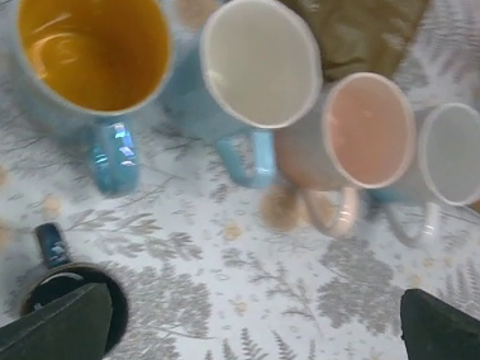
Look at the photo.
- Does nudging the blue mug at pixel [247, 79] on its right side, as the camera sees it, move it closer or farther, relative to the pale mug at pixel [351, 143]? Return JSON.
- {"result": "farther"}
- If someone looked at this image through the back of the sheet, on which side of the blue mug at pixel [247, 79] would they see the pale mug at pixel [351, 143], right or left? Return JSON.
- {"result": "left"}
